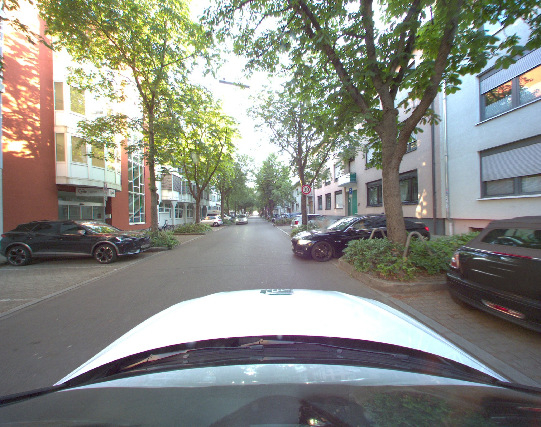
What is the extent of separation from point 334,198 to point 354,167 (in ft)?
15.3

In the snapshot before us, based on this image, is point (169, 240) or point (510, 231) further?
point (169, 240)

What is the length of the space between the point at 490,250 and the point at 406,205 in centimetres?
1077

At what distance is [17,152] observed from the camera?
9.47m

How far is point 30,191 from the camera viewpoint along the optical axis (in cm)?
1001

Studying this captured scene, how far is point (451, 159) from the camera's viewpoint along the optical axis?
921 centimetres

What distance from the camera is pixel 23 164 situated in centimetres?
978

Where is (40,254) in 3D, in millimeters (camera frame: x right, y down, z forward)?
(-7977, 1404, 6896)

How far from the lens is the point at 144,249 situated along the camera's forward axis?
8022mm

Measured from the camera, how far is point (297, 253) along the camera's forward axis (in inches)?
268

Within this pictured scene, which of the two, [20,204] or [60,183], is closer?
[20,204]

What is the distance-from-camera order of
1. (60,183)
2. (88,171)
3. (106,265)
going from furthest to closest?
1. (88,171)
2. (60,183)
3. (106,265)

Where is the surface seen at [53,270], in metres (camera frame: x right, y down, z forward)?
(-6.71, 1.75, 6.17)

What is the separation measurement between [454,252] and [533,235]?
84 centimetres

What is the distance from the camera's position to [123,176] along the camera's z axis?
55.9 ft

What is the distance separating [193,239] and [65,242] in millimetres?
7013

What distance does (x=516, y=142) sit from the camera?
6.99 m

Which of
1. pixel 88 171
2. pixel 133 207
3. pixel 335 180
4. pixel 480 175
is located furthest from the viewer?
pixel 335 180

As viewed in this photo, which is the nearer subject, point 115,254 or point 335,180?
point 115,254

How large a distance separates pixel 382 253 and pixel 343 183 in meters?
15.3

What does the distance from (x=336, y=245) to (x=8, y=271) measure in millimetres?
10102

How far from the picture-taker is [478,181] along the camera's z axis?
8.18m

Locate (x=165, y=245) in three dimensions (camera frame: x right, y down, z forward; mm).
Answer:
(-5172, 1549, 9626)
